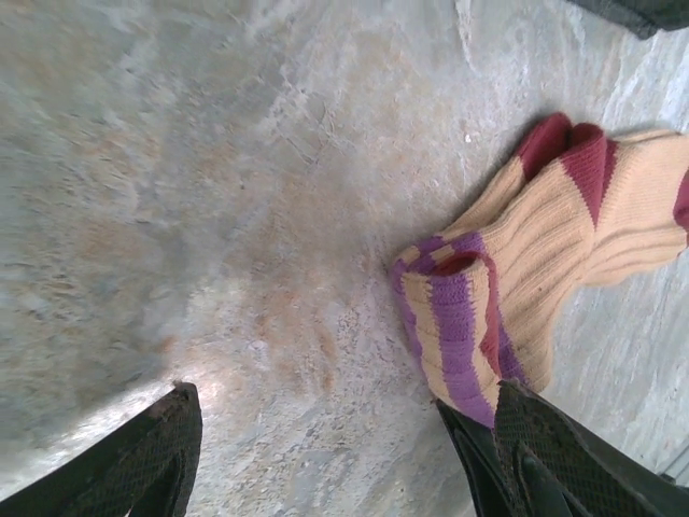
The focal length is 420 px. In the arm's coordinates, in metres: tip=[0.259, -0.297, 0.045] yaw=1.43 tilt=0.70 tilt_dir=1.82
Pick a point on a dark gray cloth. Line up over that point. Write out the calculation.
Dark gray cloth: at (647, 18)
Where the gripper would land: (270, 349)
Gap right in the image ≈ 0.205 m
Gap up in the image ≈ 0.120 m
Image right, in the arm's axes = (cos(yaw), sin(yaw)) = (cos(1.43), sin(1.43)) = (0.140, 0.990)
Image up, in the arm's axes = (-sin(yaw), cos(yaw)) = (-0.990, 0.140)
Move = gap right · image right + gap up · image up = 0.205 · (0.140, 0.990) + 0.120 · (-0.990, 0.140) = (-0.090, 0.220) m
Goal = tip + move = (0.259, -0.297) + (-0.090, 0.220) = (0.169, -0.077) m
Length of the move = √((-0.090)² + 0.220²) = 0.238 m
Already lined up (within 0.02 m)? 0.238 ≥ 0.02, so no
